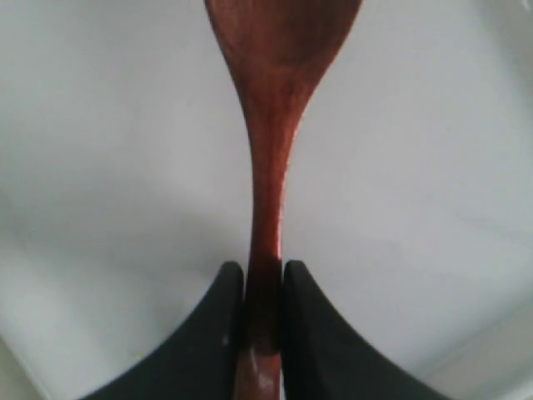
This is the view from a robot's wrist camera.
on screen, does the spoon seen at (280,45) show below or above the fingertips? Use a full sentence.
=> In the picture, the spoon seen at (280,45) is above the fingertips.
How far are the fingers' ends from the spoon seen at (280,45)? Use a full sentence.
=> Measured from the fingertips, the spoon seen at (280,45) is 68 mm away.
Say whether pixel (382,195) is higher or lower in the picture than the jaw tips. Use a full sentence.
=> Pixel (382,195) is higher in the picture.
